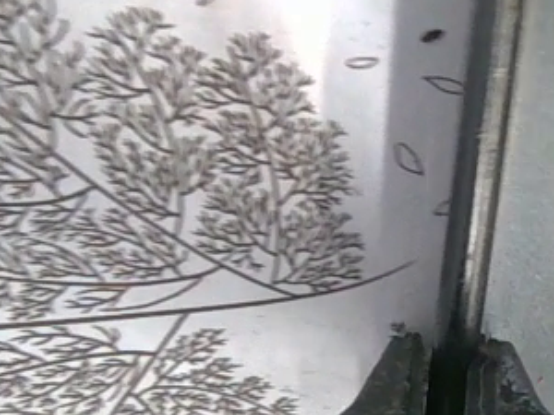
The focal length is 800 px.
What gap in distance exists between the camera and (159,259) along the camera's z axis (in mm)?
137

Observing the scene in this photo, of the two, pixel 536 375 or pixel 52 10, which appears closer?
pixel 52 10

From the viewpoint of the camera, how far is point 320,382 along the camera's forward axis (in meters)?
0.15

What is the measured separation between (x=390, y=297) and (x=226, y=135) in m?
0.04

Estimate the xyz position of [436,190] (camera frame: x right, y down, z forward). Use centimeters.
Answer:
(2.8, -0.3, 13.8)

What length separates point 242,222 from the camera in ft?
0.45

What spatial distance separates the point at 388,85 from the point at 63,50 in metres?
0.05

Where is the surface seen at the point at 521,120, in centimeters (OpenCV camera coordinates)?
(4.3, -1.5, 13.5)

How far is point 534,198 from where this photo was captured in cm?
14.1

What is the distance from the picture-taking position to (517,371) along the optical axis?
0.377 feet

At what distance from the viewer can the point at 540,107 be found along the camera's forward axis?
0.13 metres

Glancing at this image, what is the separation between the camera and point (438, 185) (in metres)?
0.14

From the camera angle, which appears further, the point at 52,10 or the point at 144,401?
the point at 144,401

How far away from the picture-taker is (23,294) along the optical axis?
0.14 meters

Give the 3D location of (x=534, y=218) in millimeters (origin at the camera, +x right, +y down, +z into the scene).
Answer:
(48, 2, 142)

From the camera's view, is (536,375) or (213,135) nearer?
(213,135)

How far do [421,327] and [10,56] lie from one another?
0.08 metres

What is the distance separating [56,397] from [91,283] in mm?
22

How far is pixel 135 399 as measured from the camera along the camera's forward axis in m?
0.14

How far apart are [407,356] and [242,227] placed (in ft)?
0.11

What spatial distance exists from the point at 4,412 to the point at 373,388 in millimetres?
66
